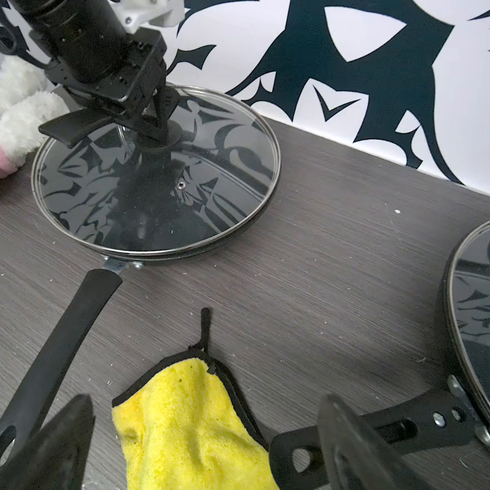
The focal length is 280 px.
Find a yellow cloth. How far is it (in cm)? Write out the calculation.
Position in the image: (191, 453)
Endpoints: (122, 449), (243, 424)
Apparent span = √((243 - 122)² + (449 - 424)²) = 124 px
Real span ≈ 11.7 cm
Depth = focal length · real span / apparent span = 280 · 11.7 / 124 = 26.4 cm
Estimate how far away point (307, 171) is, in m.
0.47
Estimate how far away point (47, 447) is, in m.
0.07
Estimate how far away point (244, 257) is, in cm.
38.5
